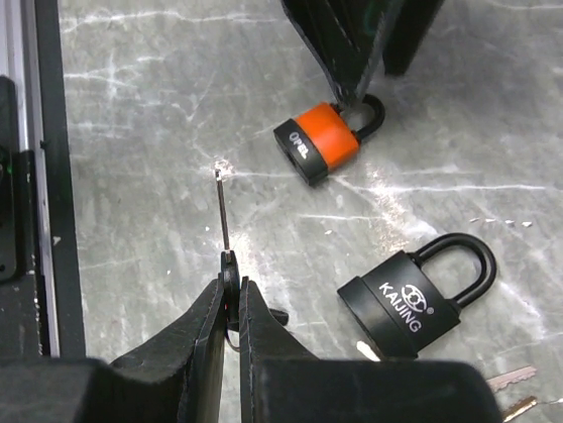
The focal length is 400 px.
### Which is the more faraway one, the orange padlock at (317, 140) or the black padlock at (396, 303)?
The orange padlock

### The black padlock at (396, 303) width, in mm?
50 millimetres

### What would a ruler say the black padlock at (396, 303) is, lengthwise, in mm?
89 millimetres

